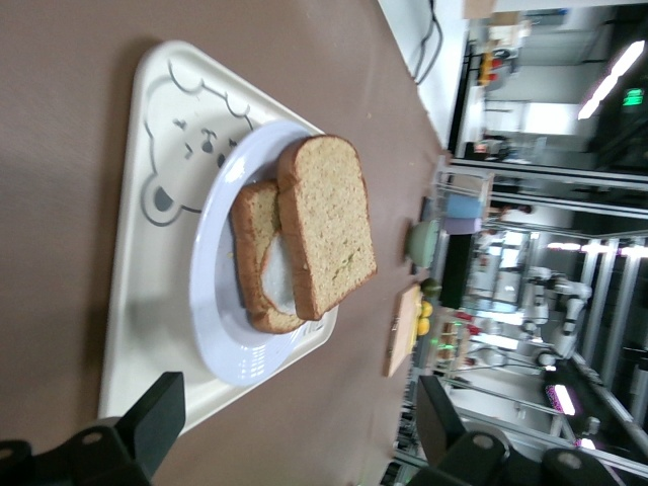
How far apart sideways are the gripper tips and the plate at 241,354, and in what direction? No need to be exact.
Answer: For the plate at 241,354: 0.06 m left.
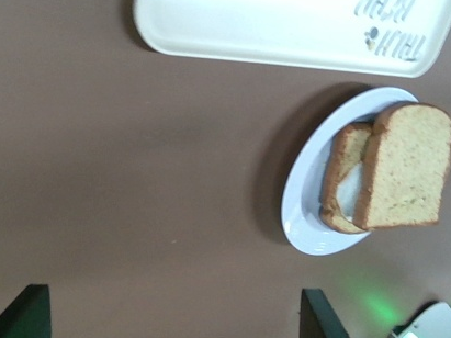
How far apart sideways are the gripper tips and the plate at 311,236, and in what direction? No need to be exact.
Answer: For the plate at 311,236: 0.14 m right.
